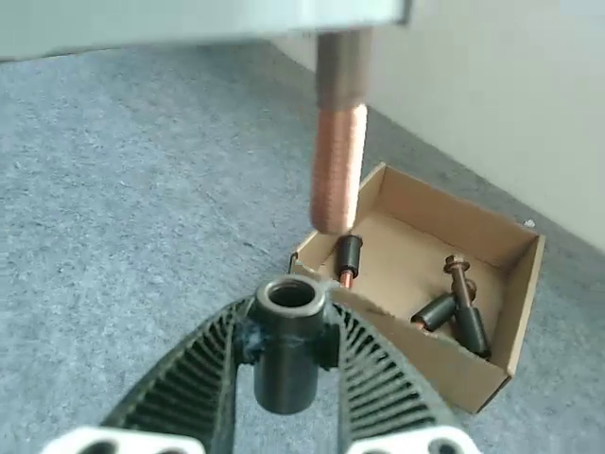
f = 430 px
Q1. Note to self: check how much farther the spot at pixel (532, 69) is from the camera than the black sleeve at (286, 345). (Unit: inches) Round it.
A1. 13 in

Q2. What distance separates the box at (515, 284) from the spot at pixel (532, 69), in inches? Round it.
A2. 9 in

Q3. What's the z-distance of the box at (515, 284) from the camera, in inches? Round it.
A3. 14 in

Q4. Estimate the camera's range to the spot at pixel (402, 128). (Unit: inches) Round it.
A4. 22 in

